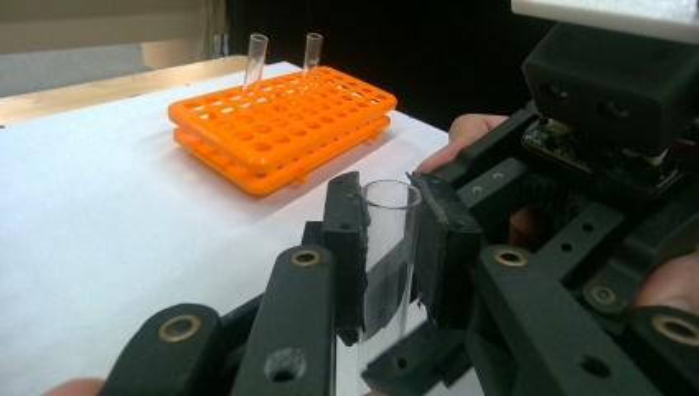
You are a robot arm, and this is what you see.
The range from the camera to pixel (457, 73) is 103.1 centimetres.
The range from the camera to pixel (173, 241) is 26.7 centimetres.
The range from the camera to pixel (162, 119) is 39.5 centimetres.
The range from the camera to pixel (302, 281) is 6.6 centimetres.
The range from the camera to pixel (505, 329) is 6.0 centimetres.
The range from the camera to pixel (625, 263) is 9.9 centimetres.
